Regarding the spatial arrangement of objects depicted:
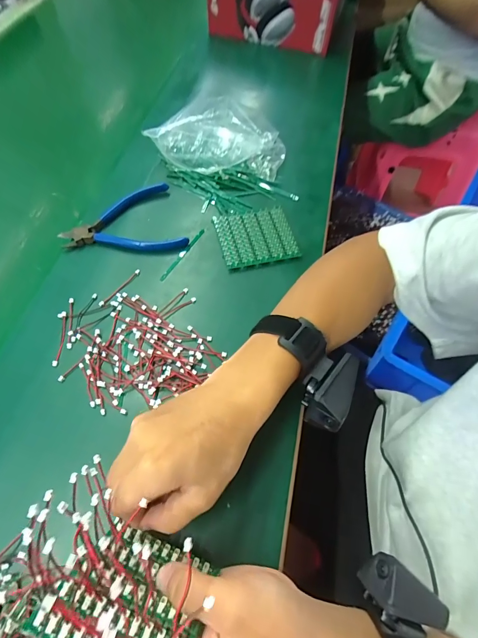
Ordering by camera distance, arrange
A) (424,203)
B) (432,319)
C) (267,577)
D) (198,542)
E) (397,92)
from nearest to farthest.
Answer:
1. (267,577)
2. (198,542)
3. (432,319)
4. (397,92)
5. (424,203)

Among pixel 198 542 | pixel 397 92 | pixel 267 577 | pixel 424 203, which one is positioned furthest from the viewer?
pixel 424 203

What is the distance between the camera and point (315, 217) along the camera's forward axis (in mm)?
444

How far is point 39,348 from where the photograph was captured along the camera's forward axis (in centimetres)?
33.5

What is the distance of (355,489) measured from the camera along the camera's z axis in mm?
462

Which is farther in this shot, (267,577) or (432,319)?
(432,319)

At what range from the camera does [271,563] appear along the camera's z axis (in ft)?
0.84

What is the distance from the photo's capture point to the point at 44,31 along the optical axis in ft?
2.92

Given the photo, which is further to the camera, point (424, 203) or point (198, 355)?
point (424, 203)

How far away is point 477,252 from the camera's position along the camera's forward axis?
268 millimetres

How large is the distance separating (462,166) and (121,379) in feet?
4.22

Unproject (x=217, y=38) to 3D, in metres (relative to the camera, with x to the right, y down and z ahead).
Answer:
(-0.046, -0.588, 0.724)

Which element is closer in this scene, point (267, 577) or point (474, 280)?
point (267, 577)

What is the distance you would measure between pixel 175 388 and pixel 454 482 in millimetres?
287

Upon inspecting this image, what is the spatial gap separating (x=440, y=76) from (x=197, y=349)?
3.450ft

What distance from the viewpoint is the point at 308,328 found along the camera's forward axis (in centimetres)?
28.1

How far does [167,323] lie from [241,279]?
98 millimetres

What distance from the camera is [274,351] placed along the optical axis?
10.66 inches

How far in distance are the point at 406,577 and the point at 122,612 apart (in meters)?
0.19

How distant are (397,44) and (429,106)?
0.960 ft

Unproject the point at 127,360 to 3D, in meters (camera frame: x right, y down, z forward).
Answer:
(-0.108, 0.040, 0.335)

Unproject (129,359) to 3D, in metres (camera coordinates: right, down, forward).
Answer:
(-0.106, 0.039, 0.335)

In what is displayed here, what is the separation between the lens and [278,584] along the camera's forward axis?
213 mm
